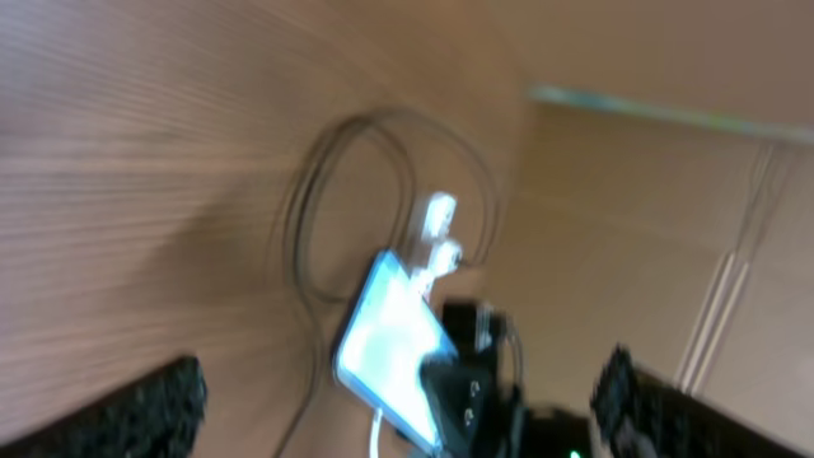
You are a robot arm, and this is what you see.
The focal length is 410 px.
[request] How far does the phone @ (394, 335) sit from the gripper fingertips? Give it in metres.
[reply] 0.151 m
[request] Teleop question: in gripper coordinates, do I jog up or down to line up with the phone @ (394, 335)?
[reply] down
